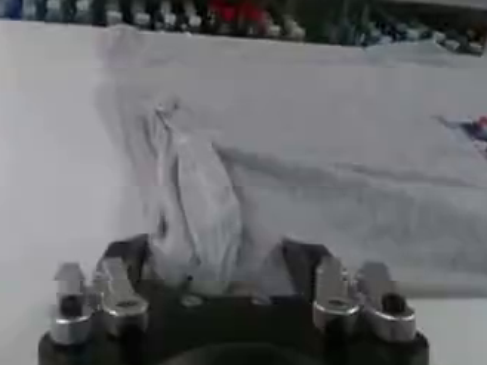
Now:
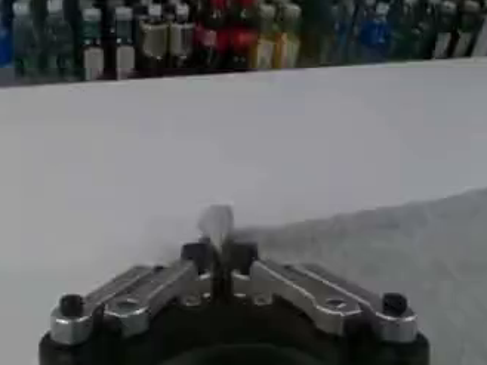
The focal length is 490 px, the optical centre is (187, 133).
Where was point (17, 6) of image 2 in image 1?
[51, 2]
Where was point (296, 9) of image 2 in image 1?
[301, 32]
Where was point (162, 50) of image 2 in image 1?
hidden
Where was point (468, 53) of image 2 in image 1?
hidden
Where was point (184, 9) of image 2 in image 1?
[196, 21]
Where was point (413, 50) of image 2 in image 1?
hidden
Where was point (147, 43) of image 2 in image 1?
hidden
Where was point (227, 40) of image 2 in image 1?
hidden
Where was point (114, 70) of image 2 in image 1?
hidden
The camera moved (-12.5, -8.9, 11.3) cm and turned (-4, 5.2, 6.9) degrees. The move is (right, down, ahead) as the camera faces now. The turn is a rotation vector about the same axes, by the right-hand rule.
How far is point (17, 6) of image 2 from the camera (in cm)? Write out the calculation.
In image 1: (51, 2)
Lens distortion: small
With the camera's turn undone = (51, 2) rotated by (4, -5.2, -6.9) degrees = (-19, -19)
Disparity in x = -19 - 17 = -36 px
Pixels from centre = -19 - 187 = -206 px
Depth = (focal length * move right - pixels from centre * move ahead) / disparity = (490 * (-12.5) - (-206) * 11.3) / (-36) = (-6125 - (-2327.8)) / (-36) = -3797.2 / (-36) = 105.5 cm
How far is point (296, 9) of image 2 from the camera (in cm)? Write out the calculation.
In image 1: (301, 32)
Lens distortion: small
With the camera's turn undone = (301, 32) rotated by (4, -5.2, -6.9) degrees = (242, -13)
Disparity in x = 242 - 296 = -54 px
Pixels from centre = 242 - 187 = 55 px
Depth = (focal length * move right - pixels from centre * move ahead) / disparity = (490 * (-12.5) - 55 * 11.3) / (-54) = (-6125 - 621.5) / (-54) = -6746.5 / (-54) = 124.9 cm
